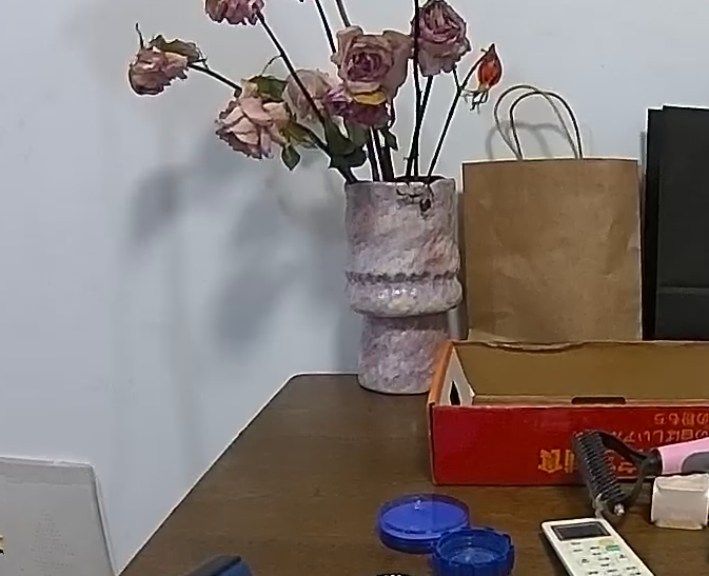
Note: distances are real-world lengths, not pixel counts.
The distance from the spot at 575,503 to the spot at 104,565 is 846 mm.
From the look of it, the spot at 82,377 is 1107 mm from the camera.
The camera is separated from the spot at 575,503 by 577 mm.
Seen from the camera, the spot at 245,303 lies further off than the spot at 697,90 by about 165 mm.
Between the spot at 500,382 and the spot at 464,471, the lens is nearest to the spot at 464,471.
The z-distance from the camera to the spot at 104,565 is 1142 mm.
